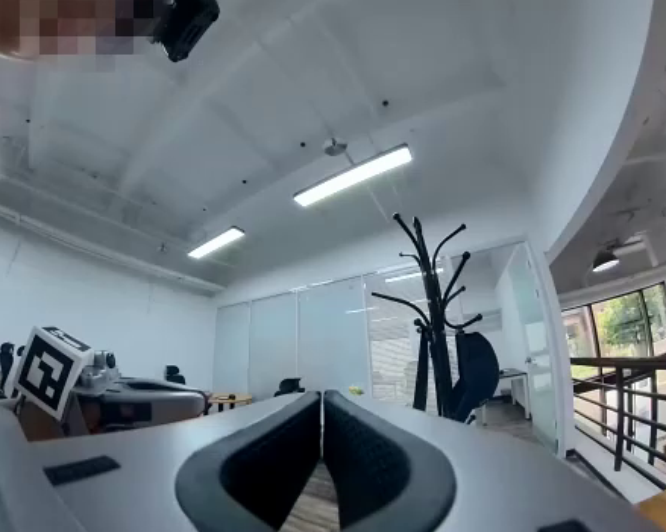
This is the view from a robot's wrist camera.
Prompt: camera to the spot at (474, 367) longer than camera to the spot at (125, 231)? Write 1 for yes and 0 for no.
Response: 0

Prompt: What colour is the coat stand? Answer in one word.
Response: Black

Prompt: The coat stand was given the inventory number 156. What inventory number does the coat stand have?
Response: The coat stand's inventory number is 156.

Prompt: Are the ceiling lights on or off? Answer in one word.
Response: On

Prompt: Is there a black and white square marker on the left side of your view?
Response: Yes, there is a black and white square marker on the left.

Prompt: Measure the rack at (436, 306) to the spot at (249, 135), straight line. Measure in m. Roughly is fine.
Response: 2.9 m

Prompt: What's the depth to the spot at (466, 187) (m)? Roughly is fine.
Response: 2.7 m

Prompt: Which one is more distant from the lens: the spot at (414, 306) or the spot at (213, 147)?
Response: the spot at (213, 147)

